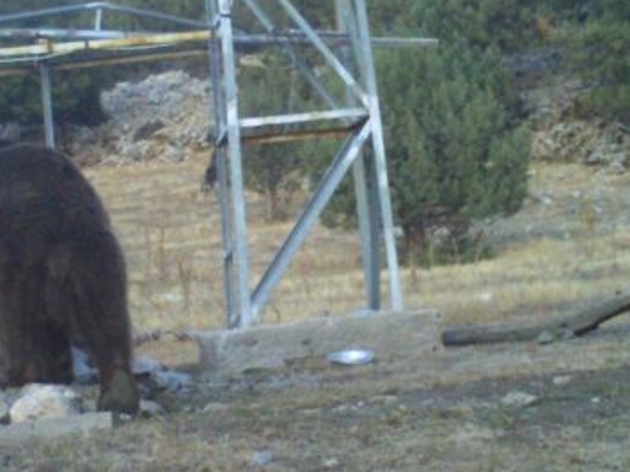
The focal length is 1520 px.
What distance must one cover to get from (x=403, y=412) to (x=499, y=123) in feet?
53.5

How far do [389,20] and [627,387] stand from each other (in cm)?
3137

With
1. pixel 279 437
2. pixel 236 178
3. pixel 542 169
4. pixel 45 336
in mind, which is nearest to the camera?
pixel 279 437

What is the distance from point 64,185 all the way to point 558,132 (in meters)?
27.3

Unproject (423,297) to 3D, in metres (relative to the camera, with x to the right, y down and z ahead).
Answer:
(1.16, 0.66, 16.29)

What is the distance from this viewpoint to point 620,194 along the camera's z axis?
27767mm

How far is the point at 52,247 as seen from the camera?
29.9 ft

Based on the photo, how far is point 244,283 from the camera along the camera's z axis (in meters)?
11.6

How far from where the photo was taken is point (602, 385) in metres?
8.73

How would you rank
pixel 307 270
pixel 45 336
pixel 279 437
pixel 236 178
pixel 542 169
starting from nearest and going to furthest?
pixel 279 437, pixel 45 336, pixel 236 178, pixel 307 270, pixel 542 169

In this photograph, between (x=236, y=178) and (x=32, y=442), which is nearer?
(x=32, y=442)

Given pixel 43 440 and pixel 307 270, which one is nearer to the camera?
pixel 43 440

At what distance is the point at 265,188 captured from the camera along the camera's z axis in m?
28.3

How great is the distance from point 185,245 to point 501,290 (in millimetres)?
9061

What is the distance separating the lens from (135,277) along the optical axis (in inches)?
763

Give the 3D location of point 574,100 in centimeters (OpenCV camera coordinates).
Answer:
(625, -327, 3683)

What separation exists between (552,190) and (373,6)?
509 inches

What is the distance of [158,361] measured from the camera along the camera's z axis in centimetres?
1235

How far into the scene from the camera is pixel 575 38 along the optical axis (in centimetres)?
3515

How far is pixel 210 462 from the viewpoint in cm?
711

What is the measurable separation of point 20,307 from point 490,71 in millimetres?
25287

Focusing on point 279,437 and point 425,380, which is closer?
point 279,437

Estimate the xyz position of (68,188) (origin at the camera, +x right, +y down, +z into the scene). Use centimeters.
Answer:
(-156, -30, 961)
